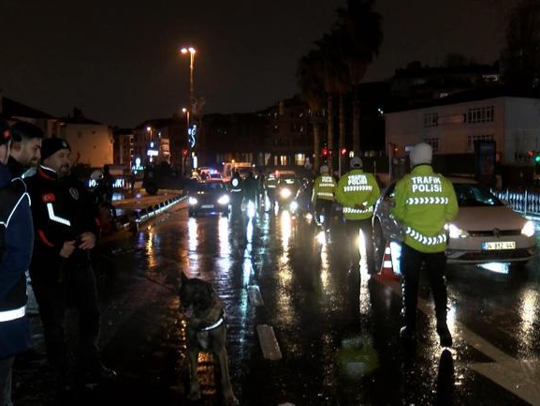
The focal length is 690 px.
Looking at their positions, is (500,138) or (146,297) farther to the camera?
(500,138)

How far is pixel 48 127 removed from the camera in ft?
252

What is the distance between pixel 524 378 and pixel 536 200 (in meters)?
18.7

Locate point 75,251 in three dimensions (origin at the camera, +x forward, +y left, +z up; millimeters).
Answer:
(5684, 1613, -403)

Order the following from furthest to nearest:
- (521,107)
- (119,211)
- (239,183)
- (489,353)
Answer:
(521,107), (119,211), (239,183), (489,353)

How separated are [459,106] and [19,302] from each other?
5749 cm

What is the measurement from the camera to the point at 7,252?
11.4ft

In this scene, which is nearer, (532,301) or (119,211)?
(532,301)

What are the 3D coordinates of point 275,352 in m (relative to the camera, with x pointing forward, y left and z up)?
(6.86, -0.06, -1.48)

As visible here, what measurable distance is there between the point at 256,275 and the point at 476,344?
211 inches

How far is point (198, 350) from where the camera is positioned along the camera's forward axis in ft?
18.0

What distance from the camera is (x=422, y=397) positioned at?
5471 mm

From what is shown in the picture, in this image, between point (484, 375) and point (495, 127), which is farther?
point (495, 127)

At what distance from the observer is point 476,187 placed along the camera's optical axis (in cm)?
1282

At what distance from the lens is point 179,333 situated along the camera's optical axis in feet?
25.4

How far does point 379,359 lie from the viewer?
653 cm

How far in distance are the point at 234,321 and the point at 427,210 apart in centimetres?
279

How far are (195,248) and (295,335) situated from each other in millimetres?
8904

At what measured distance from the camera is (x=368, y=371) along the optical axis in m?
6.14

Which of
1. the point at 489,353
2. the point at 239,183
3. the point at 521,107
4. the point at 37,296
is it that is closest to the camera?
the point at 37,296

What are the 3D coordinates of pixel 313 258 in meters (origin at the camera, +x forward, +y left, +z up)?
(14.04, -0.88, -1.12)

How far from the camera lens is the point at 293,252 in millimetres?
15003

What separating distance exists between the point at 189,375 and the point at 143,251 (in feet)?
32.5
